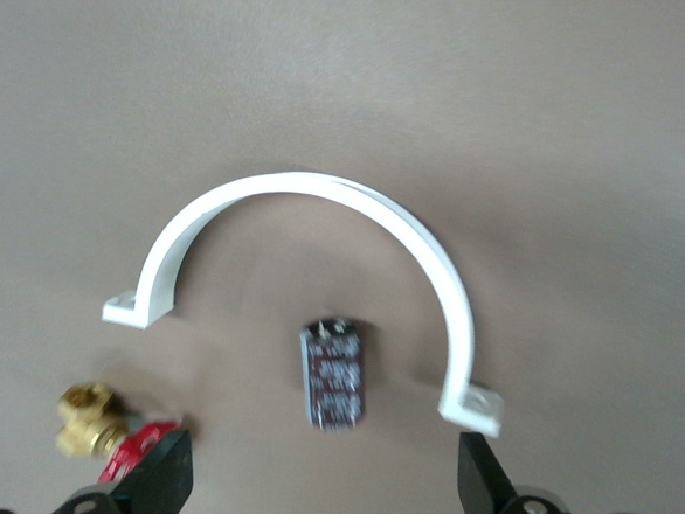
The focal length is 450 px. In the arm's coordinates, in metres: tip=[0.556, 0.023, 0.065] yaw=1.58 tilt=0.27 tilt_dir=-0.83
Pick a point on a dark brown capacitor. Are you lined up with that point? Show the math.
Dark brown capacitor: at (330, 341)
Where the gripper would land: (351, 394)
Gap right in the picture ≈ -0.010 m
Gap up in the picture ≈ 0.025 m
Picture right, in the arm's axes = (cos(yaw), sin(yaw)) = (cos(1.58), sin(1.58)) = (-0.009, 1.000)
Picture up, in the arm's axes = (-sin(yaw), cos(yaw)) = (-1.000, -0.009)
Move = gap right × picture right + gap up × picture up = -0.010 × (-0.009, 1.000) + 0.025 × (-1.000, -0.009) = (-0.025, -0.010) m
New position = tip + move = (0.556, 0.023) + (-0.025, -0.010) = (0.531, 0.013) m
Distance to move = √((-0.025)² + (-0.010)²) = 0.027 m
Lined up (within 0.02 m)? 0.027 ≥ 0.02, so no
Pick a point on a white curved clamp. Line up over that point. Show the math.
White curved clamp: at (472, 408)
Where the gripper would land: (351, 394)
Gap right in the picture ≈ 0.055 m
Gap up in the picture ≈ -0.004 m
Picture right, in the arm's axes = (cos(yaw), sin(yaw)) = (cos(1.58), sin(1.58)) = (-0.009, 1.000)
Picture up, in the arm's axes = (-sin(yaw), cos(yaw)) = (-1.000, -0.009)
Move = gap right × picture right + gap up × picture up = 0.055 × (-0.009, 1.000) + (-0.004) × (-1.000, -0.009) = (0.004, 0.055) m
New position = tip + move = (0.556, 0.023) + (0.004, 0.055) = (0.560, 0.078) m
Distance to move = √(0.004² + 0.055²) = 0.055 m
Lined up before moving (within 0.02 m)? 0.055 ≥ 0.02, so no
